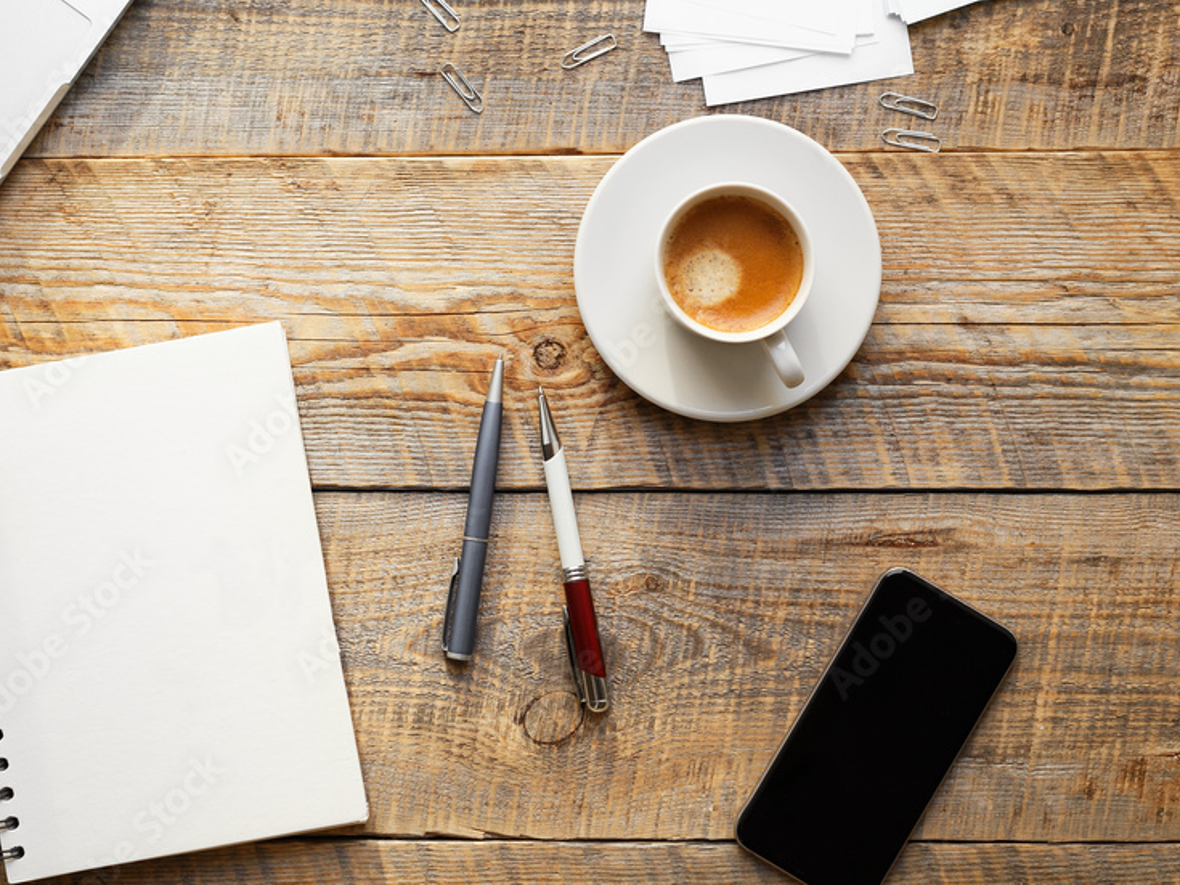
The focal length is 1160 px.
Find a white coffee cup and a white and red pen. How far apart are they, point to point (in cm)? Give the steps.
White coffee cup: at (776, 325), depth ≈ 47.8 cm
White and red pen: at (572, 572), depth ≈ 51.6 cm
Difference across the image ≈ 13.5 cm
Depth difference = 51.6 - 47.8 = 3.8 cm
Total distance = √(difference across the image² + depth difference²) = √(13.5² + 3.8²) = 14.0 cm
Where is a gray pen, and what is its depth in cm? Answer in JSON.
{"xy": [476, 534], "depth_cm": 51.6}
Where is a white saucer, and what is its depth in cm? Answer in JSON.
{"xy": [634, 278], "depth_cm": 51.9}
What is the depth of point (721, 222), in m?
0.504
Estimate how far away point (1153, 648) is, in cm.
52.3
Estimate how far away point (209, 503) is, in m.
0.524
